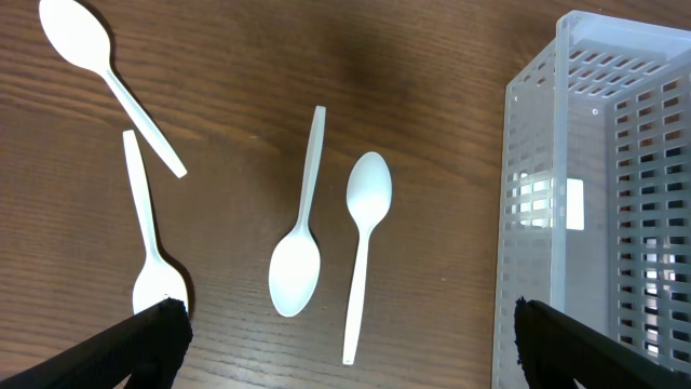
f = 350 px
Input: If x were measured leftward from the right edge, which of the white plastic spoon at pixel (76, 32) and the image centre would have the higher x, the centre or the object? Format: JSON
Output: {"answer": "the object"}
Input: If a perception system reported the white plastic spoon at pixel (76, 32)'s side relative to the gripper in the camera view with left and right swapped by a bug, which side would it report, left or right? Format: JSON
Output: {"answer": "right"}
